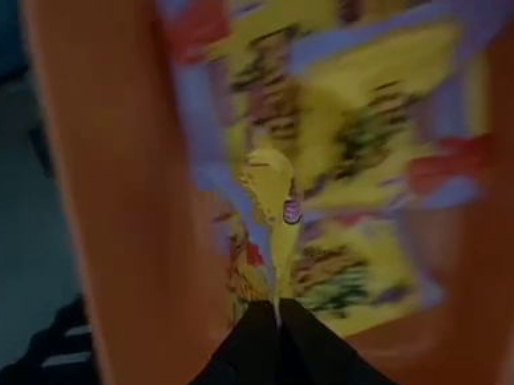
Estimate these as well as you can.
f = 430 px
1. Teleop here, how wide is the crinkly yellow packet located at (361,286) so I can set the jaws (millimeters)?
Close to 53 millimeters.
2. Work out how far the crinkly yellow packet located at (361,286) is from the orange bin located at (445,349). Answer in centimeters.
~4.9 centimeters
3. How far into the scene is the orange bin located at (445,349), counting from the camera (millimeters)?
Depth: 193 millimeters.
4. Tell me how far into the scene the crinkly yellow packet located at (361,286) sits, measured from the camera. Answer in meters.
I'd say 0.190 meters.
